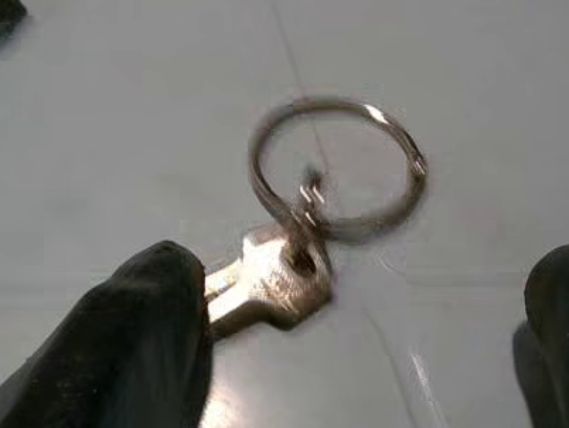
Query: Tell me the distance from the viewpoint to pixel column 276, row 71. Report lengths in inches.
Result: I'd estimate 6 in.
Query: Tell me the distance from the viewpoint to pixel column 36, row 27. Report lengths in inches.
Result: About 7 in from the camera.
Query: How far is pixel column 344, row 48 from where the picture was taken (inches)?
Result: Depth: 7 in.
